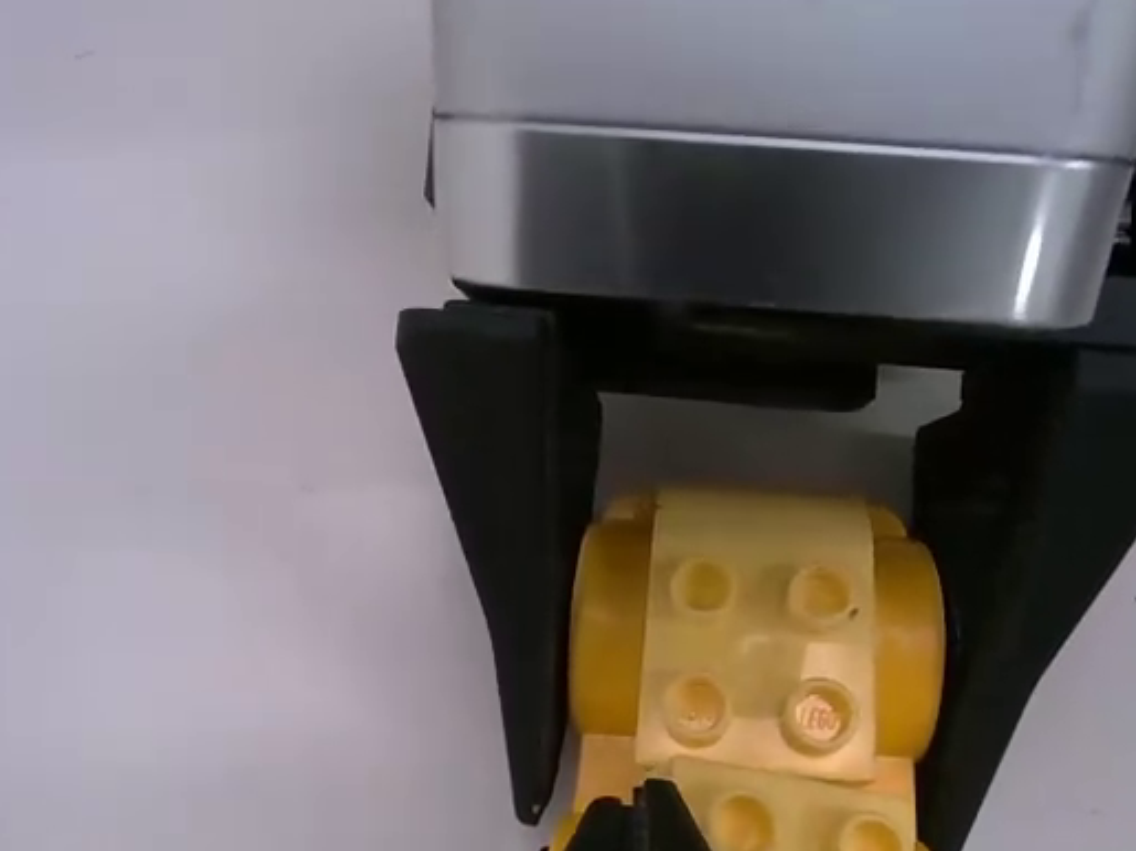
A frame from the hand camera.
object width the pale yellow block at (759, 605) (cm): 3
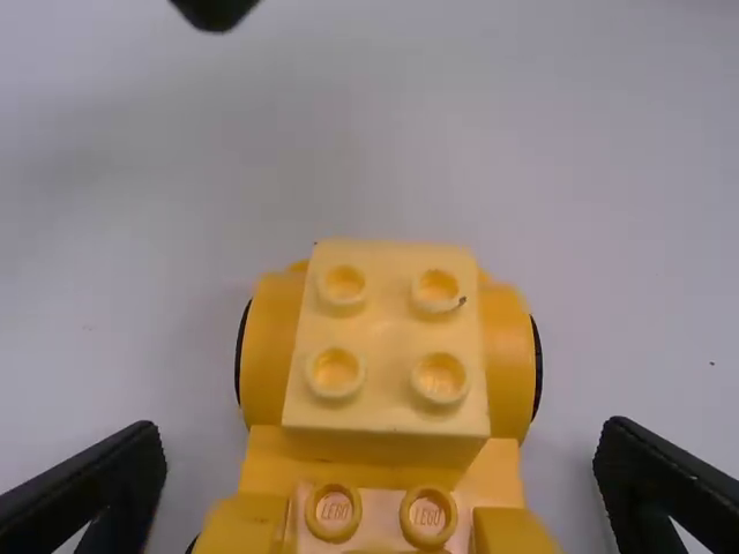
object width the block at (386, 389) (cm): 3
